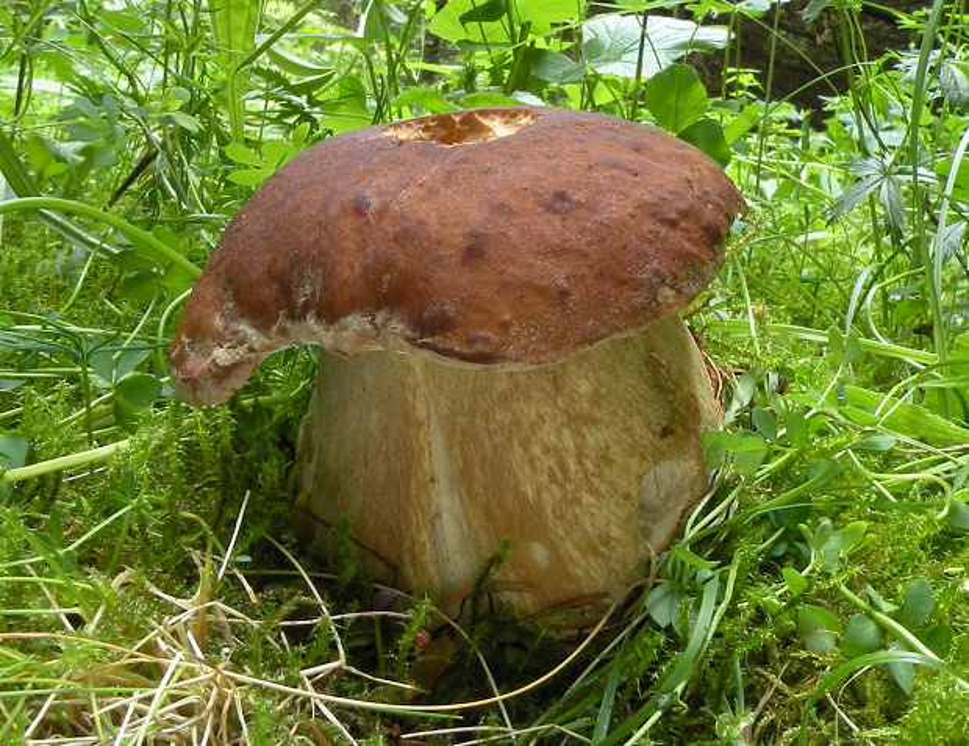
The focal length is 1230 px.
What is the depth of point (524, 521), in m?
0.348
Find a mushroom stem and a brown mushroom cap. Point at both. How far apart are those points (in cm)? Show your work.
Mushroom stem: at (511, 463), depth ≈ 34.6 cm
Brown mushroom cap: at (460, 244), depth ≈ 29.8 cm
Gap across the image ≈ 5.8 cm
Depth gap = 34.6 - 29.8 = 4.8 cm
Total distance = sqrt(gap across the image^2 + depth gap^2) = sqrt(5.8^2 + 4.8^2) = 7.5 cm
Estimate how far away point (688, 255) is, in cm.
30.9
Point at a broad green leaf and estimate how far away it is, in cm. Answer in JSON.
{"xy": [654, 41], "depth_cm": 48.0}
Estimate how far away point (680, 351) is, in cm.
36.5
